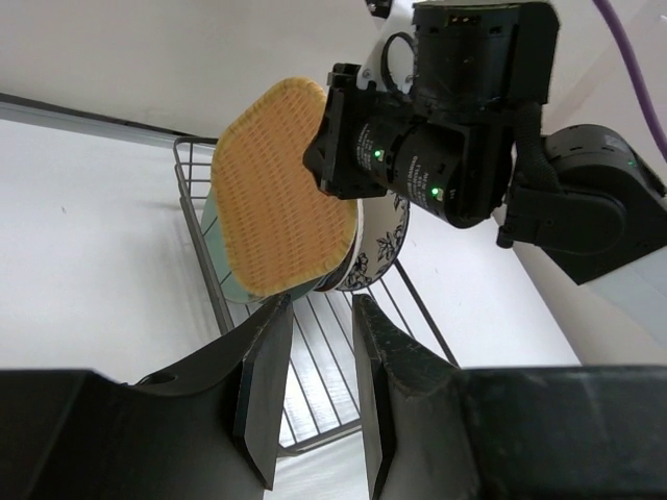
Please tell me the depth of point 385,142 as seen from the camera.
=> 26.1 cm
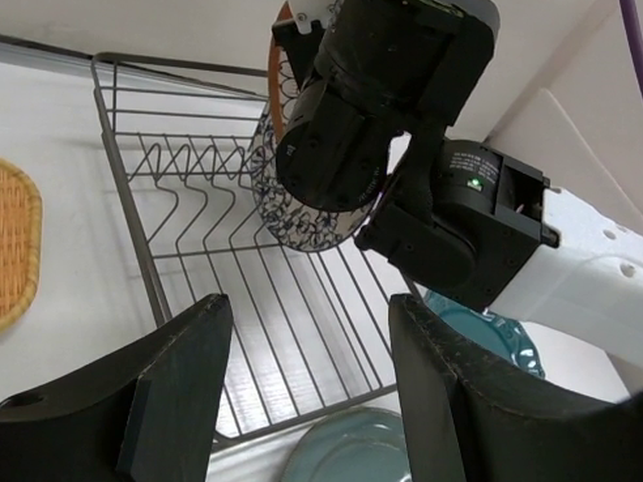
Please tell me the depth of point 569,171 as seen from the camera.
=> 91.5 cm
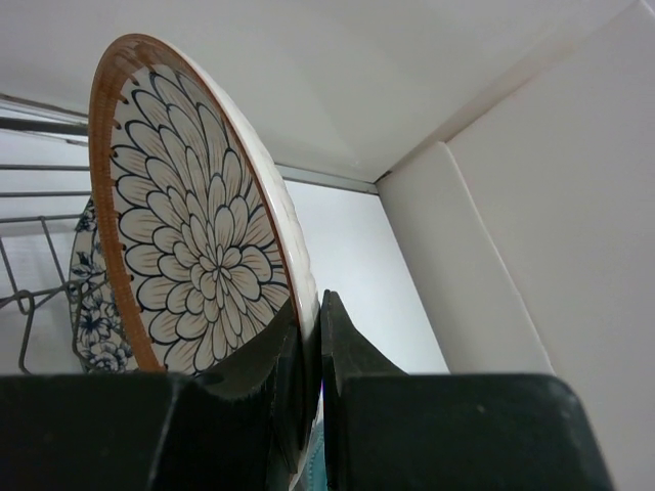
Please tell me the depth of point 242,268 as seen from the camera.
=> 18.0 cm
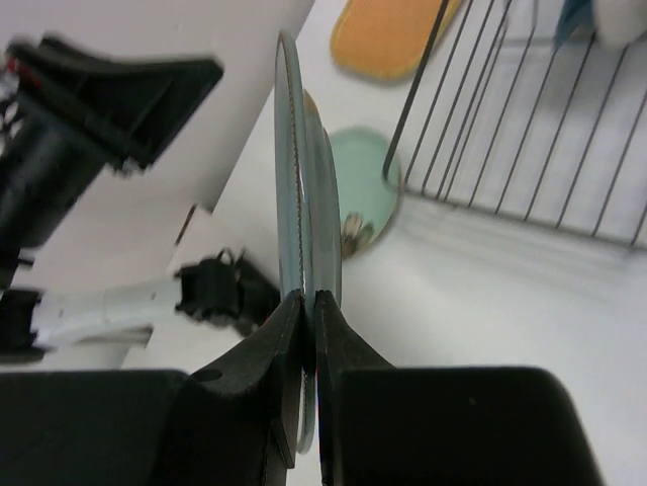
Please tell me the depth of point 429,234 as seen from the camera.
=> 48.1 cm
